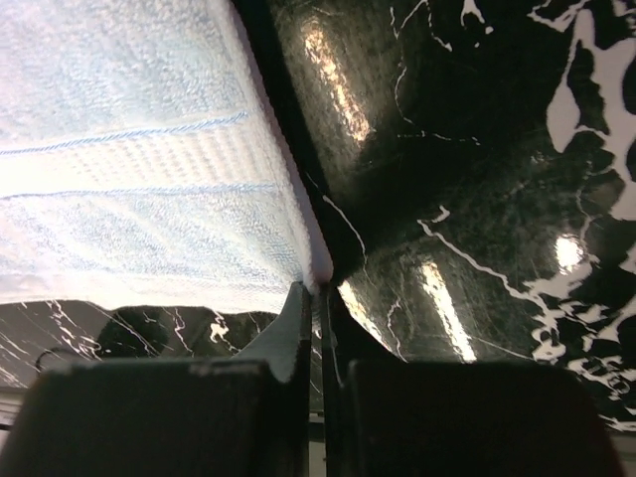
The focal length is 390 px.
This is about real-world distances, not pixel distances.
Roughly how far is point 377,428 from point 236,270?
0.13 metres

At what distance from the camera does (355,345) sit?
8.7 centimetres

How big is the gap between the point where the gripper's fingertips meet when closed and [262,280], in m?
0.02

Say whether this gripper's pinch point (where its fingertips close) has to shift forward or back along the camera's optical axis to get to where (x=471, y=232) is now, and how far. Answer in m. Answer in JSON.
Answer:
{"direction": "back", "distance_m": 0.030}

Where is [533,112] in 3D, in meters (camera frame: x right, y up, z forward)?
(0.050, 0.031, 0.092)

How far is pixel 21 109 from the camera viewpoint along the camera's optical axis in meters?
0.13

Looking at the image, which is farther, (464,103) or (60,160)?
(60,160)

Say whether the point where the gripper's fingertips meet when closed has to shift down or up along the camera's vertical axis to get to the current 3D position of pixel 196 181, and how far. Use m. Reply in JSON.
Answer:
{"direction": "up", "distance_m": 0.040}

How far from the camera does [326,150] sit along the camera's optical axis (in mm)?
117

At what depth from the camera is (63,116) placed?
130mm

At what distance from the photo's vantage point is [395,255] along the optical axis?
135 mm

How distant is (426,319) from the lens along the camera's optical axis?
0.497 ft

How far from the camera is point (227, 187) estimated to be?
5.18 inches

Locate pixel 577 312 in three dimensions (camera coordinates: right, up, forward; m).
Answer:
(0.083, -0.023, 0.125)

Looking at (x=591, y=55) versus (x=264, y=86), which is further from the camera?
(x=264, y=86)

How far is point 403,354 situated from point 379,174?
9.1cm

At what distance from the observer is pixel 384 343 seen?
0.559 ft

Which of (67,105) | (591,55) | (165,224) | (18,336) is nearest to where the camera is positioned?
(591,55)

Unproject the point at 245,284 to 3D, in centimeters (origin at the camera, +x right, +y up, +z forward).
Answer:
(-3.2, -1.8, 16.3)

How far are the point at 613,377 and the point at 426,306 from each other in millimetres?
71

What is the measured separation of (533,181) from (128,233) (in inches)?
5.92

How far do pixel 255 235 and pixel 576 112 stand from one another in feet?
0.34

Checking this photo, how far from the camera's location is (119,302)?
0.686 ft

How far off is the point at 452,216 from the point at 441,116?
0.103ft

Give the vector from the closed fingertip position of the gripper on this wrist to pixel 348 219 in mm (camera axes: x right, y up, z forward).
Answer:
(11, 27, -18)

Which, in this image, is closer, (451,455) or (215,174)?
(451,455)

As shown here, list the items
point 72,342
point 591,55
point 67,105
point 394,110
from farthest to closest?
point 72,342 > point 67,105 > point 394,110 > point 591,55
